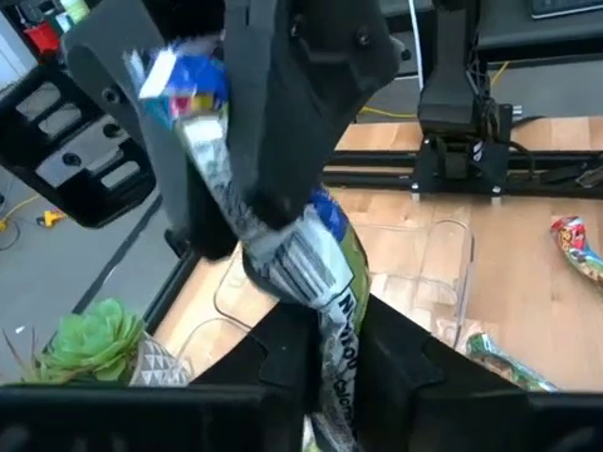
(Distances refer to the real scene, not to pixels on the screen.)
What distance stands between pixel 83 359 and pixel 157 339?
7.84 inches

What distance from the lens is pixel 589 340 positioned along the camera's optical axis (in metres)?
0.43

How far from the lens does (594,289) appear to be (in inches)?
18.31

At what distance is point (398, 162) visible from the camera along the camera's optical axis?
0.67m

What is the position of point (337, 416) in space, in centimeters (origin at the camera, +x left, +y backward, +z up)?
(-0.7, -8.6, -4.0)

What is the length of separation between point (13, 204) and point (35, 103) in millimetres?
3357

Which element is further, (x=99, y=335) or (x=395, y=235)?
(x=395, y=235)

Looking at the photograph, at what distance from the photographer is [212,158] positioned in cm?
8.1

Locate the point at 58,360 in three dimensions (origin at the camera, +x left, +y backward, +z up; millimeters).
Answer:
(231, -367, -128)

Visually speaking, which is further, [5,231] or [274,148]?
[5,231]

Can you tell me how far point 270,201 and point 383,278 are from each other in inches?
19.08

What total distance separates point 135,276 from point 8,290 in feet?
2.76

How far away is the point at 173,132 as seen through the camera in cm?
8.4

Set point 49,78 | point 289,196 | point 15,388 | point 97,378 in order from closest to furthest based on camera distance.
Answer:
point 15,388 → point 289,196 → point 49,78 → point 97,378

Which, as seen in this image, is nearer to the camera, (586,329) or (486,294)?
(586,329)

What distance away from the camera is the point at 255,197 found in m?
0.08

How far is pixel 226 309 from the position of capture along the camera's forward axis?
22.39 inches

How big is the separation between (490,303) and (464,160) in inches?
7.84

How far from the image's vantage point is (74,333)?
391 millimetres

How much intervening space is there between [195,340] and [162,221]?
1796mm

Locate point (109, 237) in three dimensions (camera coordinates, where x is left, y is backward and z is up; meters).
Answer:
(1.090, -2.234, -0.068)

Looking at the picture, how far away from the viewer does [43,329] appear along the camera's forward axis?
1.87 meters

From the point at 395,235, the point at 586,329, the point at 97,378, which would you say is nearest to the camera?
the point at 97,378
